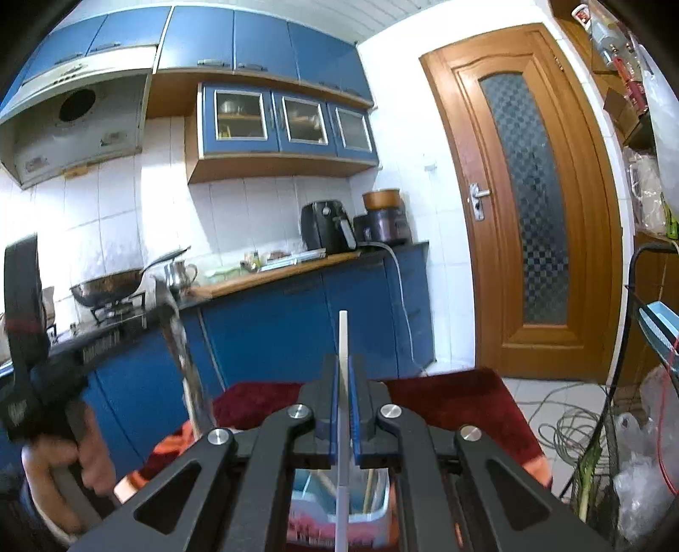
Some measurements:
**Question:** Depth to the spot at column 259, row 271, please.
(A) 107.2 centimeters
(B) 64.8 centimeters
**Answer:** (A)

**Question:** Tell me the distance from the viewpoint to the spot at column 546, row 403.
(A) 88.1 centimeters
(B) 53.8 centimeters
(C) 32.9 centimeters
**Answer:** (A)

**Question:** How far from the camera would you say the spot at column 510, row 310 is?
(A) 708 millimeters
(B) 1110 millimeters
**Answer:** (B)

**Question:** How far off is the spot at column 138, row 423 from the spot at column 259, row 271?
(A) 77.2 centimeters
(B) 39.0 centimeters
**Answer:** (A)

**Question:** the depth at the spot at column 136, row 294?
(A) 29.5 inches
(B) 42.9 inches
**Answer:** (A)

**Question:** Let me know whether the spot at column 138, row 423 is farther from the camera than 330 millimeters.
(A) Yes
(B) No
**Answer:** (A)

